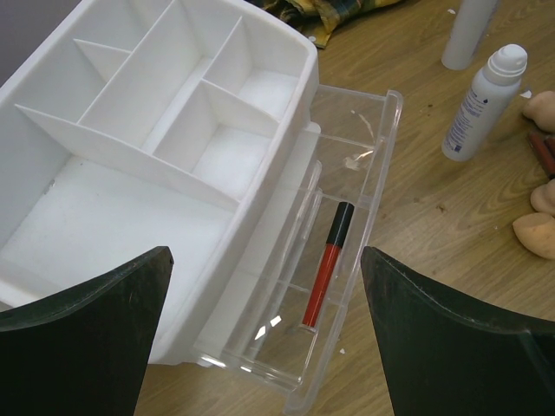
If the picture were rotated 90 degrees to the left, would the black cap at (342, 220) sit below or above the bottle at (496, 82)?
Below
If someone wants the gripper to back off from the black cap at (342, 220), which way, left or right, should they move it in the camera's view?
Left
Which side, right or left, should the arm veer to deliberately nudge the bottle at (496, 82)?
Right
